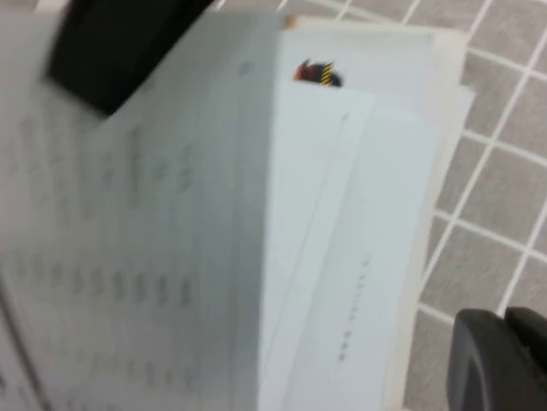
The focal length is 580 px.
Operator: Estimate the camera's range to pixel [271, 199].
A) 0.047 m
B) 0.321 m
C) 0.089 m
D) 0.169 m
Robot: B
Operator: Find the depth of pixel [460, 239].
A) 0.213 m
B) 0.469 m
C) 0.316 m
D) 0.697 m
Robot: C
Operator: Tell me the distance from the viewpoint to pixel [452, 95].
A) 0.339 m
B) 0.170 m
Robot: A
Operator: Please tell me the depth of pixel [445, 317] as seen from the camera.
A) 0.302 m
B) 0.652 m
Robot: A
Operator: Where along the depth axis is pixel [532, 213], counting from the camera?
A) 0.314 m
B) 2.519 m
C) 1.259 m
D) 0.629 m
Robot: A
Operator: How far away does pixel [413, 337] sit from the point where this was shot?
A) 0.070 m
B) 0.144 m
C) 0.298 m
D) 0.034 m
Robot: C
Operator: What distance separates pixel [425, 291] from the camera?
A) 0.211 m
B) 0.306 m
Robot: B
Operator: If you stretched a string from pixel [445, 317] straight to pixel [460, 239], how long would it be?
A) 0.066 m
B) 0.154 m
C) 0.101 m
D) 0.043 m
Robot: D
